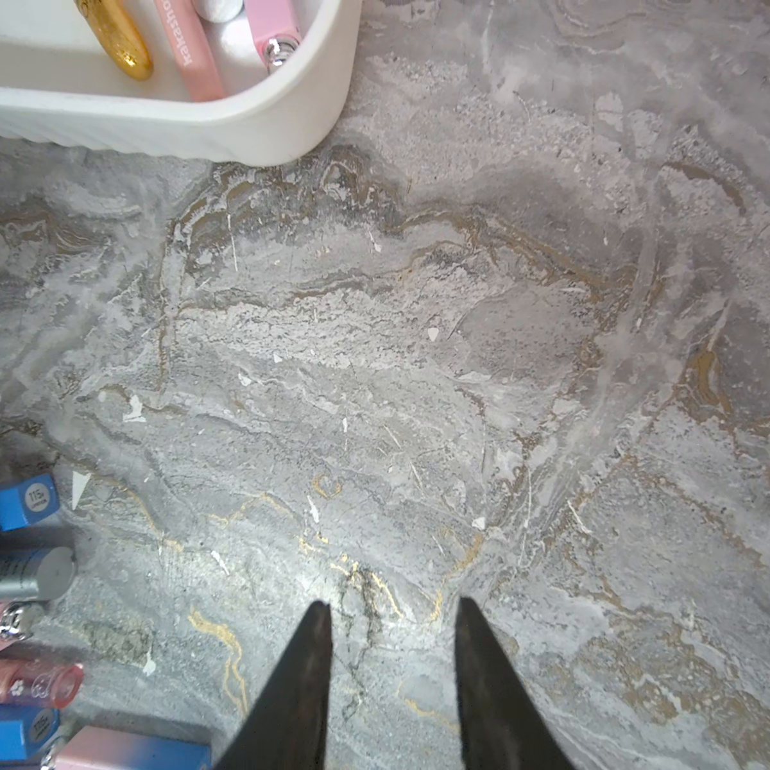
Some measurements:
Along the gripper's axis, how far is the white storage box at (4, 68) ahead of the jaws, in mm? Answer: 202mm
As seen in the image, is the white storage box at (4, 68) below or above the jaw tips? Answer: above
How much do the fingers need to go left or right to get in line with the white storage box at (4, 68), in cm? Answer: 20.5cm left
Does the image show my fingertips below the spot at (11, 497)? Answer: yes
